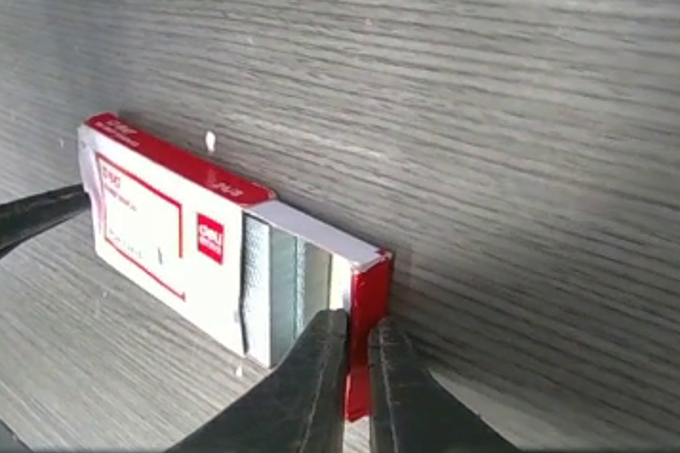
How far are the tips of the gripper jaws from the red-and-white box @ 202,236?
4.4 centimetres
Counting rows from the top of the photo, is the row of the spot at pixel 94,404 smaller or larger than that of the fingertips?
larger
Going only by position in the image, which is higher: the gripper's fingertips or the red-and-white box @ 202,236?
the red-and-white box @ 202,236
